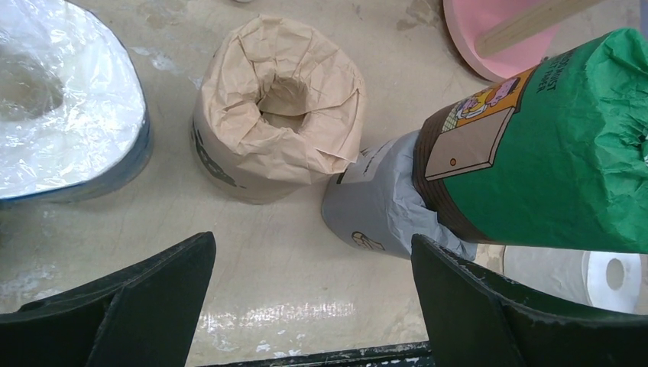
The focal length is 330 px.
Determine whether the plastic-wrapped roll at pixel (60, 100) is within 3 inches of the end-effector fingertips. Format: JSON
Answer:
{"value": false}
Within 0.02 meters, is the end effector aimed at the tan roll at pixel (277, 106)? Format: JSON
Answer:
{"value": false}
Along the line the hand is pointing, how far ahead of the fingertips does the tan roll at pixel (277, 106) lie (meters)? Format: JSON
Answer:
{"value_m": 0.119}
